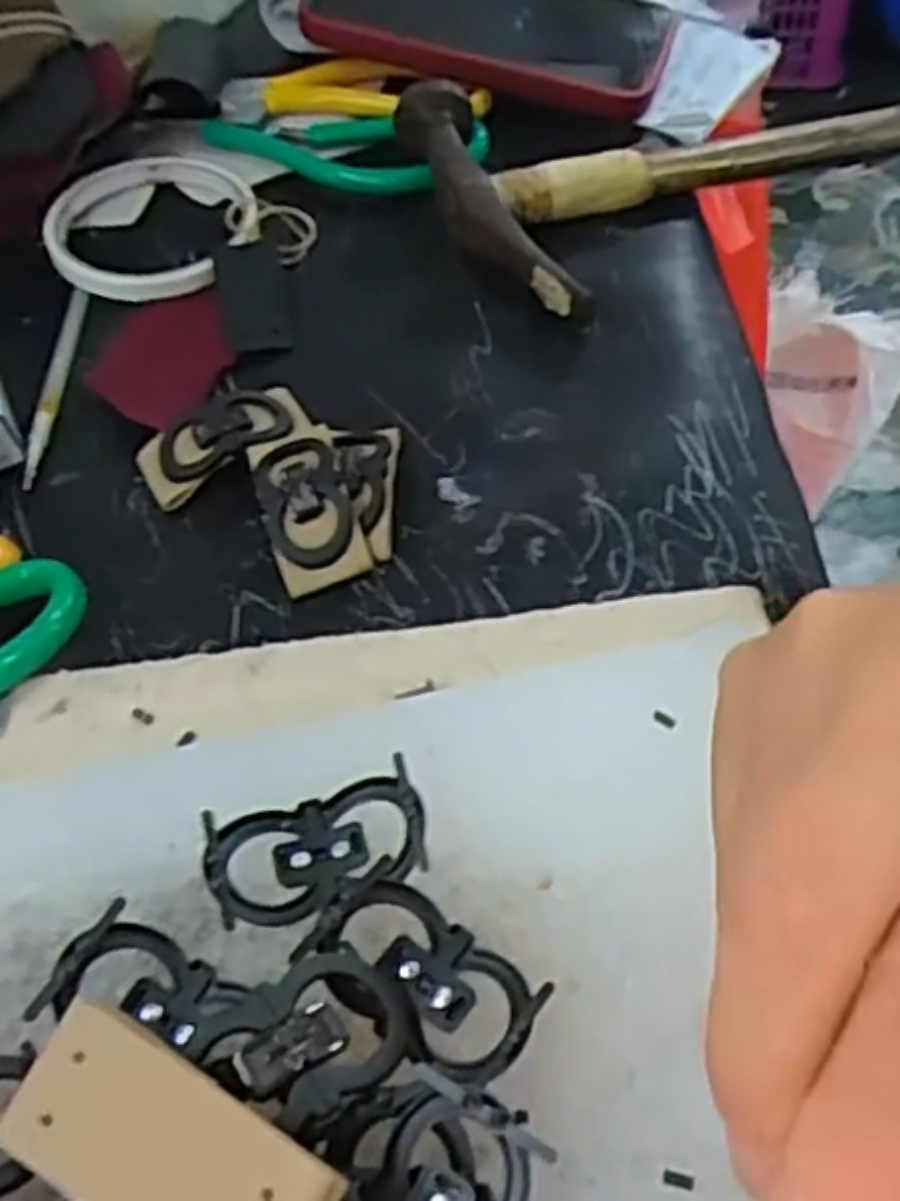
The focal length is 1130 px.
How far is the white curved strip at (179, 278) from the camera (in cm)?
46.6
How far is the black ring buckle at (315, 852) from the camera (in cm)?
24.8
